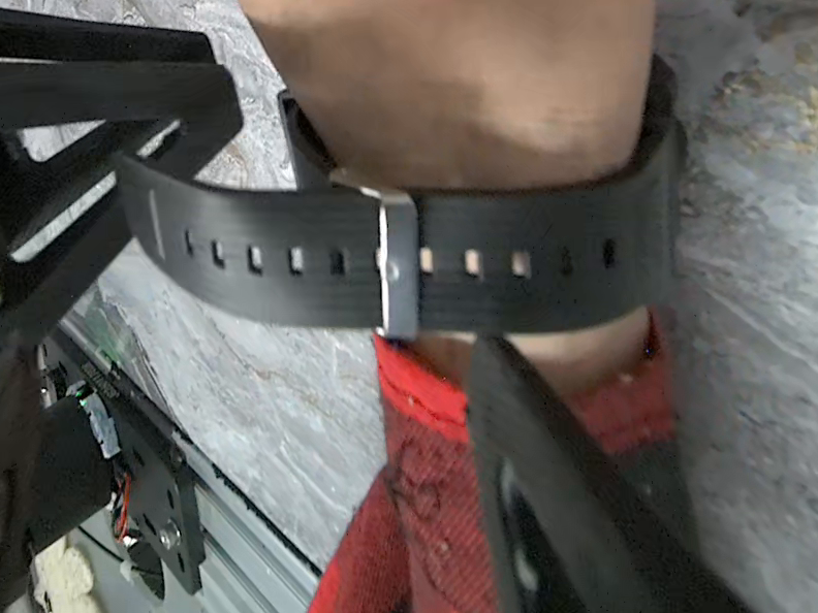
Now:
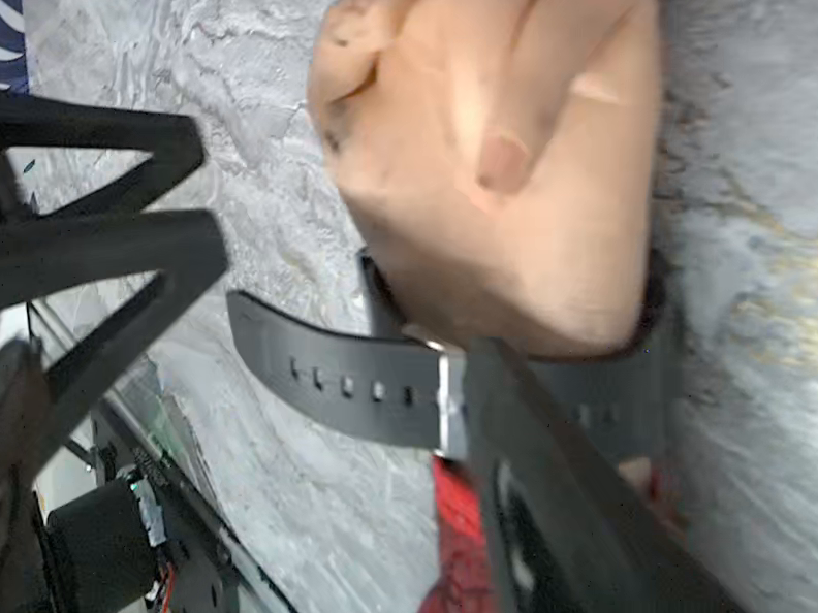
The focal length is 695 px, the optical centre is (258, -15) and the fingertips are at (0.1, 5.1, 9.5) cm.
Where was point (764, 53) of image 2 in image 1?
out of view
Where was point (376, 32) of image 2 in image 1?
out of view
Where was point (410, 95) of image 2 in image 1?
out of view
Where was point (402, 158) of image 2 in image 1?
out of view
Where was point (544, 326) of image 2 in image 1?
[516, 150]
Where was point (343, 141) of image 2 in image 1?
out of view
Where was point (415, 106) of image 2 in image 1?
out of view
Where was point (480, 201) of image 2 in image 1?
out of view
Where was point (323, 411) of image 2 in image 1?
[232, 294]
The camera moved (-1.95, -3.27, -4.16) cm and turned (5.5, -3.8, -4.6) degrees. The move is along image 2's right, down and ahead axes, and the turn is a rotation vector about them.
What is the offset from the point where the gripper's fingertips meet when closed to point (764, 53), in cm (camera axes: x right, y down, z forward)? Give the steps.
In image 1: out of view, so can't triangulate
Estimated depth ≈ 15.6 cm
Right of the camera = (x - centre x) * depth / focal length = (764 - 258) * 15.6 / 695 = 11.4 cm
Down from the camera = (y - centre y) * depth / focal length = (53 - (-15)) * 15.6 / 695 = 1.5 cm
Offset = (right, down, depth) - fingertips = (11.4, 1.5, 15.6) - (0.1, 5.1, 9.5) = (11.3, -3.6, 6.1) cm
Is that point where the fingertips would close? no
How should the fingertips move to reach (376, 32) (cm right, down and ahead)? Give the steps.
In image 1: out of view, so can't triangulate
Estimated depth ≈ 16.9 cm
Right of the camera = (x - centre x) * depth / focal length = (376 - 258) * 16.9 / 695 = 2.9 cm
Down from the camera = (y - centre y) * depth / focal length = (32 - (-15)) * 16.9 / 695 = 1.1 cm
Offset = (right, down, depth) - fingertips = (2.9, 1.1, 16.9) - (0.1, 5.1, 9.5) = (2.8, -4.0, 7.4) cm
Is that point where the fingertips would close? no
